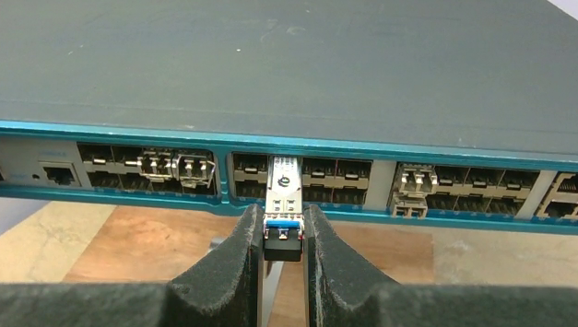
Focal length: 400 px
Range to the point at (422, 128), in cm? 16.8cm.
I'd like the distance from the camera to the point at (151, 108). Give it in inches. 6.9in.
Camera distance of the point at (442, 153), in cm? 15.5cm.
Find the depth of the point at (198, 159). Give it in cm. 16.2cm.
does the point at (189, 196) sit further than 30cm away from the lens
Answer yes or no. No.
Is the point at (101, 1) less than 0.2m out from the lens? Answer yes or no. No.
